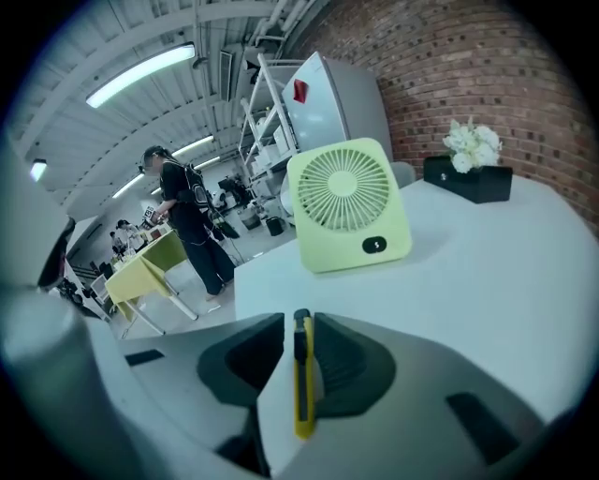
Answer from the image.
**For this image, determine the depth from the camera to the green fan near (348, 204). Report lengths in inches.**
Close to 6.2 in.

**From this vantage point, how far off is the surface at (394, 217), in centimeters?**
13.9 cm from the camera.

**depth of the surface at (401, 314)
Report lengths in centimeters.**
Looks like 9.7 cm.

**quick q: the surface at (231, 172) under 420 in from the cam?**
yes

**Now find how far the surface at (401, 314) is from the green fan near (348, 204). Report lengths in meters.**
Somewhere around 0.124 m.

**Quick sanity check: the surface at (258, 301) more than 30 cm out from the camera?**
no

